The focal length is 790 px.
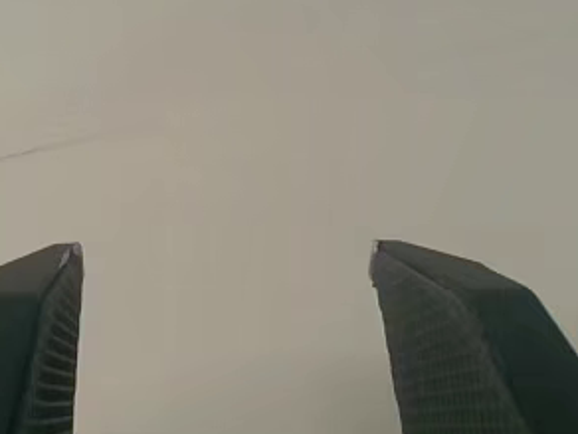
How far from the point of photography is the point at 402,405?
0.301 ft

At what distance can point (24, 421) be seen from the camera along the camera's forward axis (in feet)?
0.20

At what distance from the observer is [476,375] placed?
7.4 centimetres

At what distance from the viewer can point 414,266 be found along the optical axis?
9.1 centimetres

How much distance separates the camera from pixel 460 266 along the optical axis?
0.09 metres

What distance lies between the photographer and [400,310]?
0.310 ft

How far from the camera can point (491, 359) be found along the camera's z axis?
7.2 centimetres
